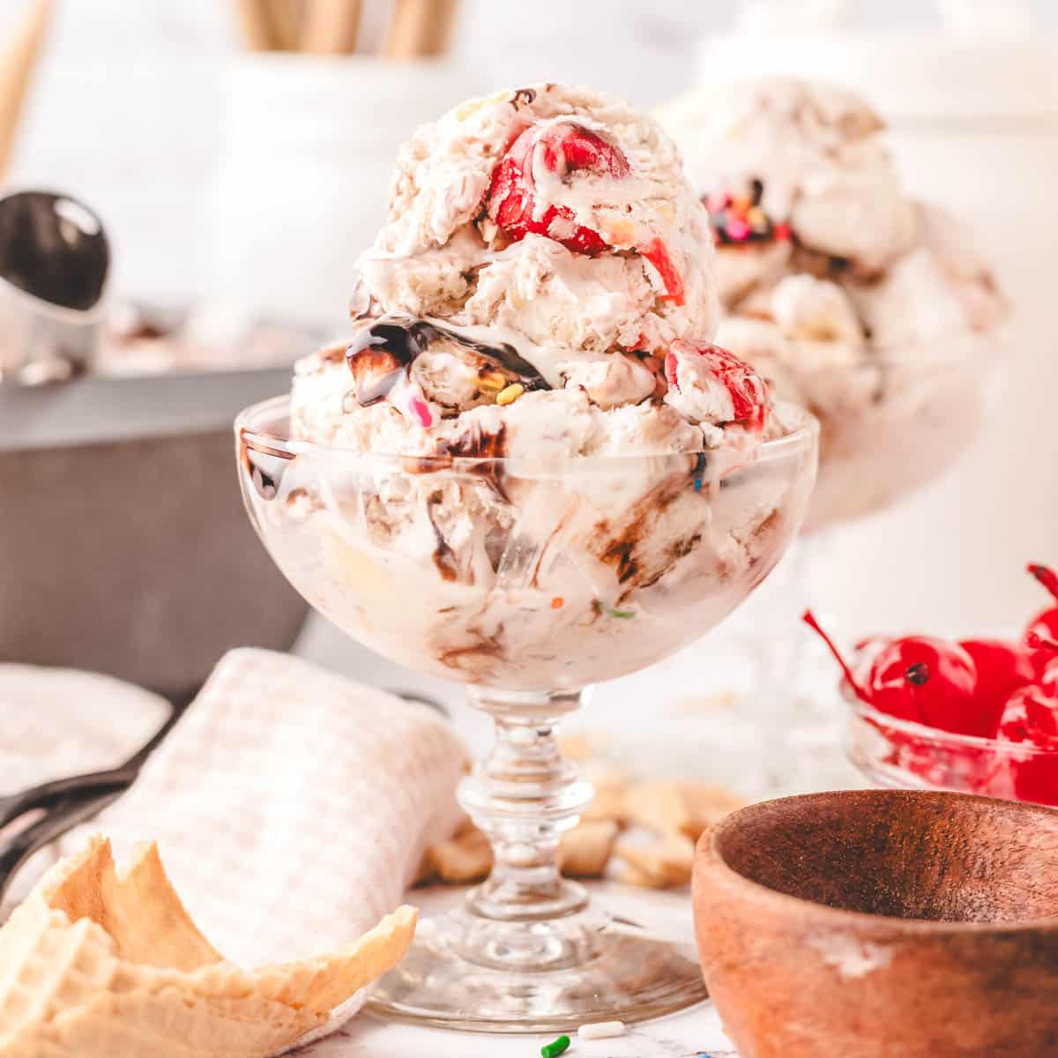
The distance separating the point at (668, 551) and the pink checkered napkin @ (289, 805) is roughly 10.7 centimeters.
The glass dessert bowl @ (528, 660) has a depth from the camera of 44.6 centimeters.
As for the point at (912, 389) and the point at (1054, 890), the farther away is the point at (912, 389).
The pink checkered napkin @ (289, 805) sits 49.7 centimeters from the camera.
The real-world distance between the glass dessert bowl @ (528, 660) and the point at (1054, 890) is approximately 10.0 centimeters.
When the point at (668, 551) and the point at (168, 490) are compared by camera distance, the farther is the point at (168, 490).
